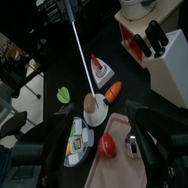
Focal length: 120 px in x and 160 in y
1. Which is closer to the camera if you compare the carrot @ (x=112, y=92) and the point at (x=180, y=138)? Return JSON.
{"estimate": "point at (x=180, y=138)"}
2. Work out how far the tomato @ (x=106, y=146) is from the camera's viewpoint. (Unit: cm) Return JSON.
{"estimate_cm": 32.2}
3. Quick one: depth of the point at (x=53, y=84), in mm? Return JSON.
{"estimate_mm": 628}
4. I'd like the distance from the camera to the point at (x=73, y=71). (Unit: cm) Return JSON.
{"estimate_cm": 58.9}
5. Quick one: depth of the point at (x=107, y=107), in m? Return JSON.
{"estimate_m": 0.413}
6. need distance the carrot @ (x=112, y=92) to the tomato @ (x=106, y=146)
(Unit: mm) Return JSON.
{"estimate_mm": 142}
